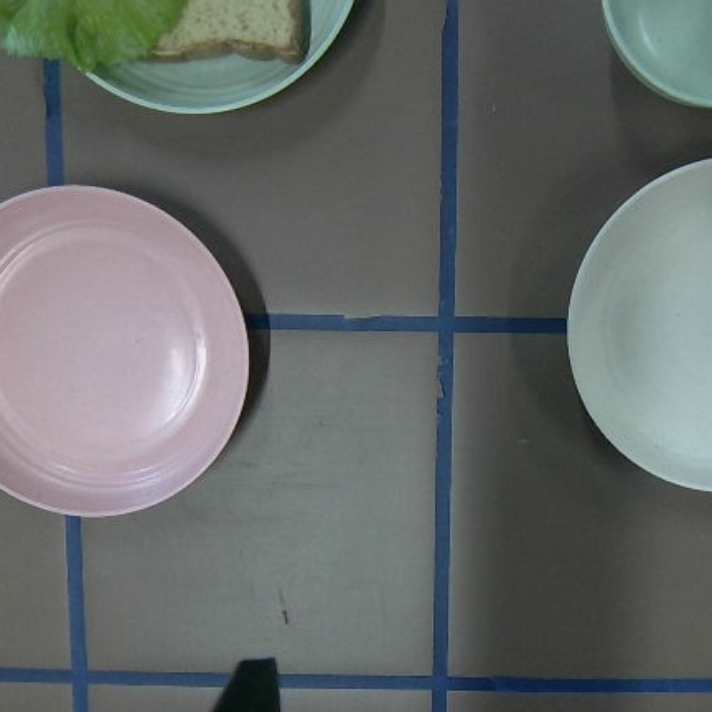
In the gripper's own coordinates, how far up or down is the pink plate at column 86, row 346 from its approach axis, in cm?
Go 5 centimetres up.
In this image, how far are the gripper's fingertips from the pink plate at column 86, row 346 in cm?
That's about 42 centimetres.
